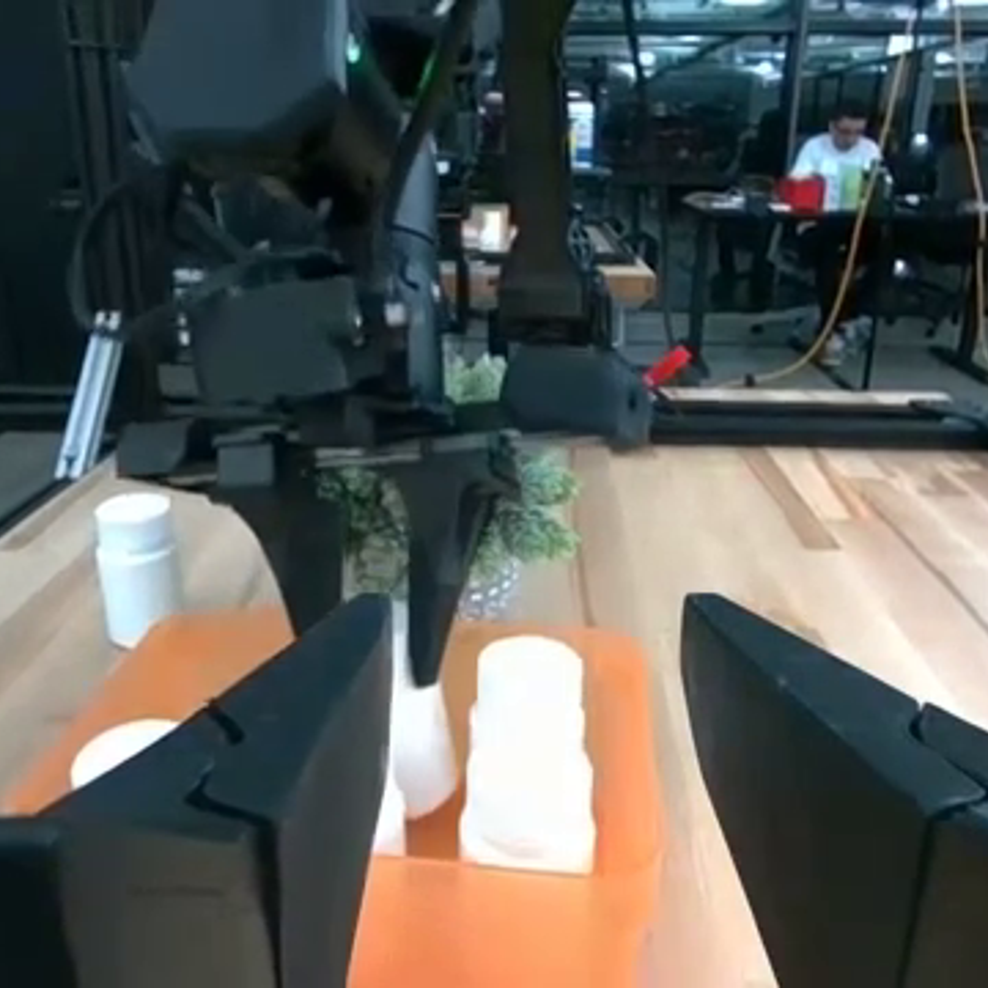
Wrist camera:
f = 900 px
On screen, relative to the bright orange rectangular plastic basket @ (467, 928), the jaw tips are higher.
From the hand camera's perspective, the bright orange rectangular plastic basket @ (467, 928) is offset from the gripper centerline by 135 mm down.
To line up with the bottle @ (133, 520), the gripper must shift left.
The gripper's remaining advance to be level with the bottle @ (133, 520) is 305 mm.
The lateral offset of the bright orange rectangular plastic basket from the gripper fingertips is 12 mm to the left.
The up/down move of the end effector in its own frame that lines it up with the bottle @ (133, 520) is 109 mm down.
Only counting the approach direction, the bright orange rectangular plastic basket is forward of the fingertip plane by 84 mm.
